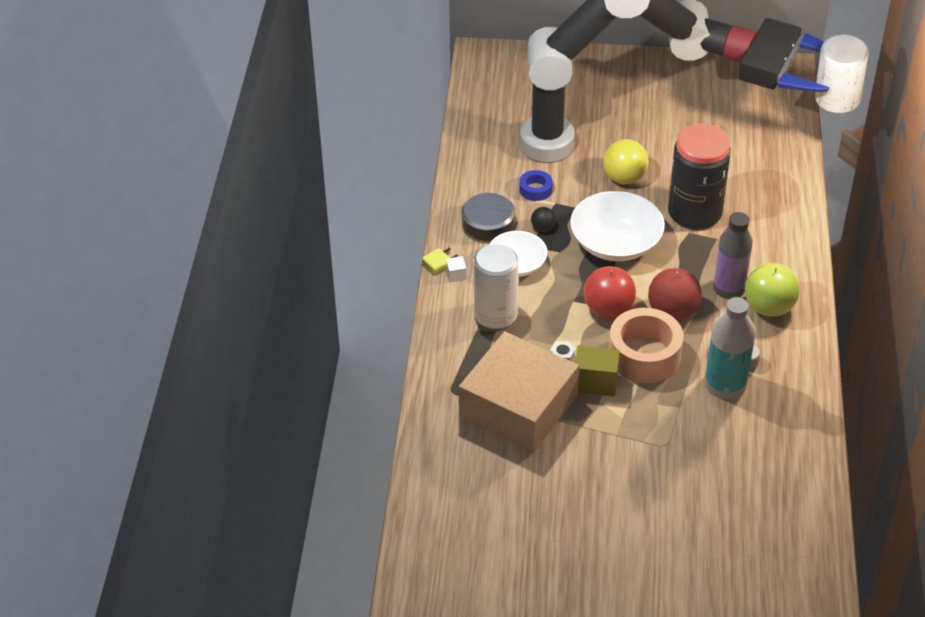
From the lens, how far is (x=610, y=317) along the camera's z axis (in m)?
2.60

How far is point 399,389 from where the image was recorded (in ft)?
12.14

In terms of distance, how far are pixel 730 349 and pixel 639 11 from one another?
56.6cm

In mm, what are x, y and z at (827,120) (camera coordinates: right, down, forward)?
(904, -467, 4293)

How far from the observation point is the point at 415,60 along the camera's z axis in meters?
4.47

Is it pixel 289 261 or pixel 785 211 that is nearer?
pixel 785 211

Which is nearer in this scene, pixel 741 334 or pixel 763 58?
pixel 741 334

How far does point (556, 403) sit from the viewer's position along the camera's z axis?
2.45 metres

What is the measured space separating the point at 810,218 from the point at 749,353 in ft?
1.34

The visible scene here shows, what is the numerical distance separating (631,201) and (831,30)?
1998 millimetres

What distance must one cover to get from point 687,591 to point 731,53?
0.96m

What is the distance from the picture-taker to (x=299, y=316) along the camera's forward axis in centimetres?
321.0

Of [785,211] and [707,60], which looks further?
[707,60]

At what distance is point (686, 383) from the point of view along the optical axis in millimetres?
2535

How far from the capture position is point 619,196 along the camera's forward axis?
275.6 centimetres

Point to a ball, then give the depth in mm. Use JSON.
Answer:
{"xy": [626, 162], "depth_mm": 2780}

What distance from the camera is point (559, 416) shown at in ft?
8.15

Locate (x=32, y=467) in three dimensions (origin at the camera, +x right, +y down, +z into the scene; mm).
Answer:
(-886, 326, 3565)
